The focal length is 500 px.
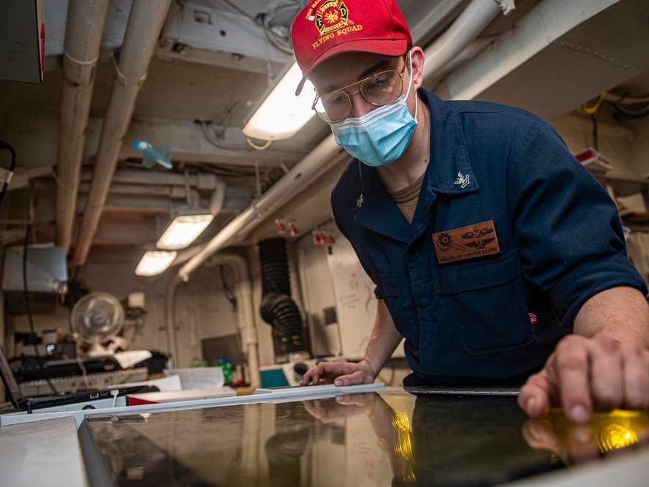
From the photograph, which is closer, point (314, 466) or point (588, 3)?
point (314, 466)

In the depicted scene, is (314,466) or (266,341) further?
(266,341)

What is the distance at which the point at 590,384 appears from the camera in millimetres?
454

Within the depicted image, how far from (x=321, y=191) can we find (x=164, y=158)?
1.41 m

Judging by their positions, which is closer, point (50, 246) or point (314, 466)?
point (314, 466)

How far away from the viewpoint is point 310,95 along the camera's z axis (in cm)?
263

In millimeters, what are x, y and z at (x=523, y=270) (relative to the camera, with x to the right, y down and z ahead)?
(417, 57, 1037)

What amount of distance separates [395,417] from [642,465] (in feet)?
1.46

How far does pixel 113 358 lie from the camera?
432 cm

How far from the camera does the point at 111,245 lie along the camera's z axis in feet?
23.8

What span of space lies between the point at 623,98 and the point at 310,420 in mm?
4869

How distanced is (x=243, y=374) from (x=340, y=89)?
6.29m

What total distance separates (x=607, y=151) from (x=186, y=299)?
20.3 feet

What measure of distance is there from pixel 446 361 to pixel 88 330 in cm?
469

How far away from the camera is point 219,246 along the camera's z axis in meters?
5.51

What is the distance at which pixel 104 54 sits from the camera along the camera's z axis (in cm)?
253

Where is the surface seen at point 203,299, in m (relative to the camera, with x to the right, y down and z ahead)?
(-1.96, 0.91, 8.03)

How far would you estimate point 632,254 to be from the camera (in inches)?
163

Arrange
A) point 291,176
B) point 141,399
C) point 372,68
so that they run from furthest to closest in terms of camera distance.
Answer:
point 291,176
point 141,399
point 372,68

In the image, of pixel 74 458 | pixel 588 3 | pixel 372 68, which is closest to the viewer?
pixel 74 458

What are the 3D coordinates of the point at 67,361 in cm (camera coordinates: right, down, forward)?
(-209, 96, 404)

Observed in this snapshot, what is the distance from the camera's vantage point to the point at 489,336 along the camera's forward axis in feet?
3.60

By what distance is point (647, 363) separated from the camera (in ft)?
1.50
